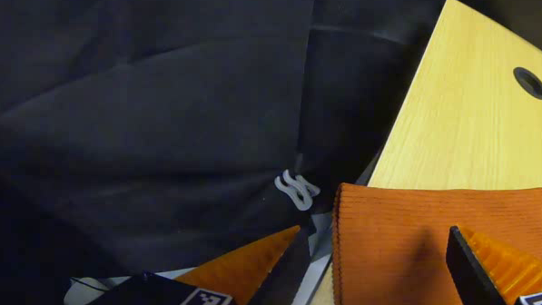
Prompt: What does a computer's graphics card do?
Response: It produces the images that are shown on the screen.

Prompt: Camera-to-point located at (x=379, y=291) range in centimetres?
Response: 11.2cm

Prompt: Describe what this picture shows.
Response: A robot gripper's fingers reach in at the bottom of the view, over a wooden surface partly covered by a piece of fabric, with dark cloth and a small curvy object beside it.

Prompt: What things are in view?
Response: Gripper fingers, dark cloth, wooden surface, orange-brown fabric, small squiggly grey object

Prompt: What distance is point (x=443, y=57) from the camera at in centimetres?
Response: 21.2cm

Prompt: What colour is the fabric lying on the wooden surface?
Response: The fabric is orange-brown.

